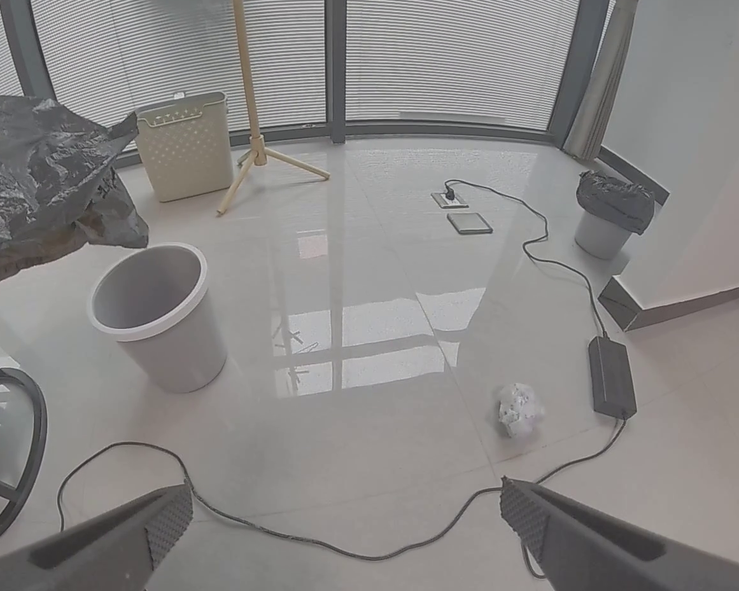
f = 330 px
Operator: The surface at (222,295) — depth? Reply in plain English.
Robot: The distance from the camera to the surface at (222,295) is 82.1 centimeters.
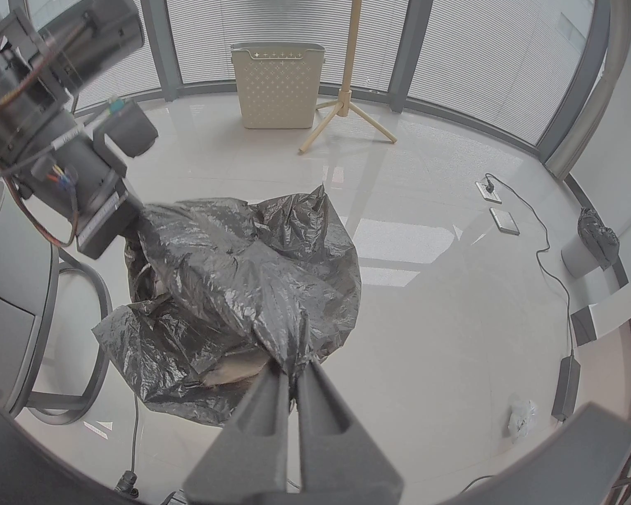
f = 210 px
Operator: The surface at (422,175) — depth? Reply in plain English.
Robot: The distance from the camera to the surface at (422,175) is 79.8 centimeters.
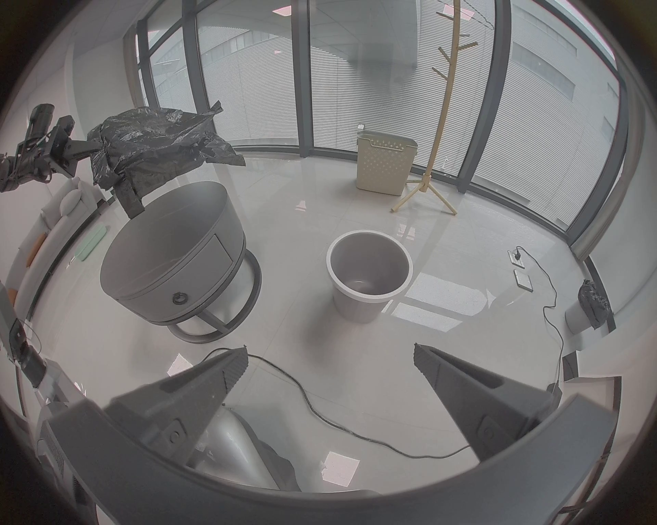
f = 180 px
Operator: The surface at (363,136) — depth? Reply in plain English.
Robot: The distance from the camera to the surface at (363,136) is 101.9 centimeters.
